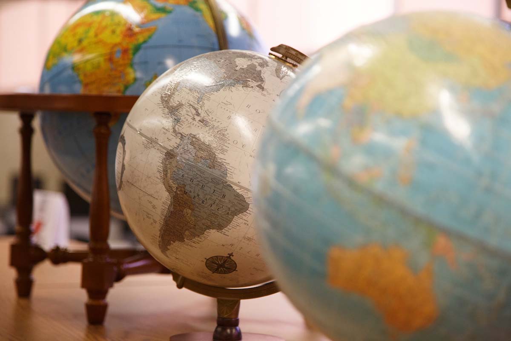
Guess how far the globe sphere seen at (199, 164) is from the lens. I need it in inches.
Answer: approximately 50.8 inches
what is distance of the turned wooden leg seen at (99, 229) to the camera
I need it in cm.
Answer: approximately 167.1 centimeters
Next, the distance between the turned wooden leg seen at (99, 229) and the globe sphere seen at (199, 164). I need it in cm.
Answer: approximately 43.0 centimeters
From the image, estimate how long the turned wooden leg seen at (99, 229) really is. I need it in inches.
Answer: approximately 12.7 inches
